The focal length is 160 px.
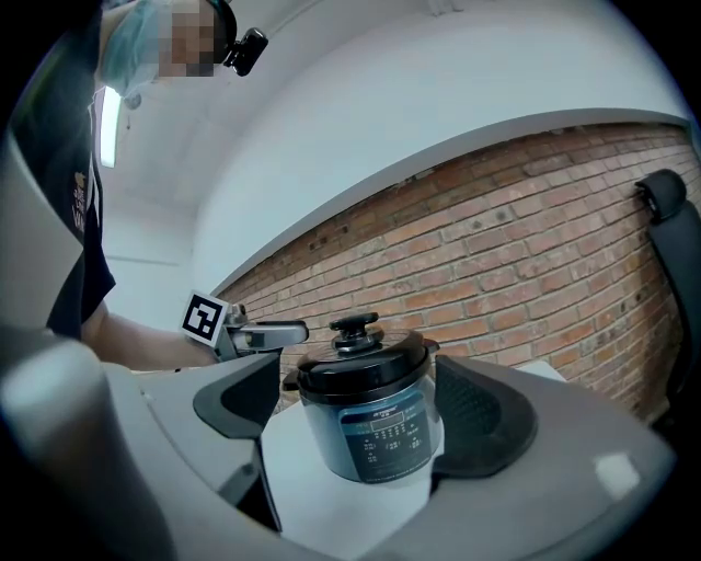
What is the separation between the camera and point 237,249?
2.986ft

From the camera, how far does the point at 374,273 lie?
23.23 inches

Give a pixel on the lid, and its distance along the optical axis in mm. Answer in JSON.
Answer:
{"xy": [362, 365], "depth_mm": 197}

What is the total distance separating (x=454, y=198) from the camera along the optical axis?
456 millimetres

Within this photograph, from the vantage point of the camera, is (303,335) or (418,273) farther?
(418,273)

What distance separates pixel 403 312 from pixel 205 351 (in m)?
0.514

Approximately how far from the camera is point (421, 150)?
380 millimetres

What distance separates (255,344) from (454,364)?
240 millimetres

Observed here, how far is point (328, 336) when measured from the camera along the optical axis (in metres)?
0.680

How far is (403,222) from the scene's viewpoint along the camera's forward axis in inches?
21.33

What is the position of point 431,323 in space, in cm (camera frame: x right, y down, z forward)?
(24.5, 14.4, 47.6)

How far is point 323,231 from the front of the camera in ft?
2.390

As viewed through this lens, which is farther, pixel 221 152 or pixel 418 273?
pixel 221 152

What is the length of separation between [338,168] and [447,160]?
0.368 m

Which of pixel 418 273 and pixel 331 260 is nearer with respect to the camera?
pixel 418 273

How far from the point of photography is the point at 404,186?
542 mm

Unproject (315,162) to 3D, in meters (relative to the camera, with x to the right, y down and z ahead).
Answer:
(-0.146, -0.464, 0.582)

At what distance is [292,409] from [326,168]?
0.874 m
